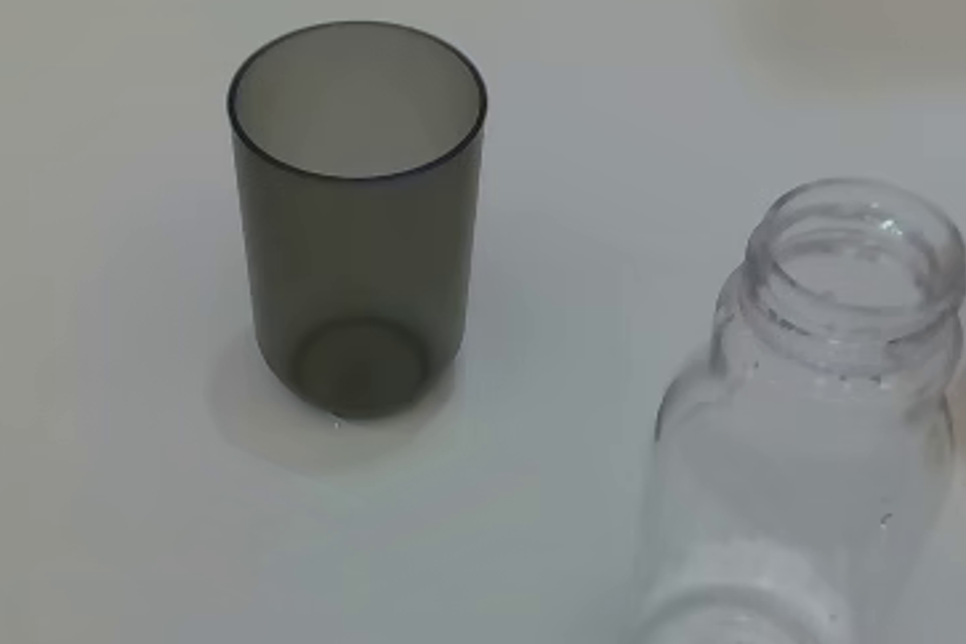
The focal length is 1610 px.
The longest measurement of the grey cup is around 4 inches.
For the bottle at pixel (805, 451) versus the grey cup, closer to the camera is the bottle.
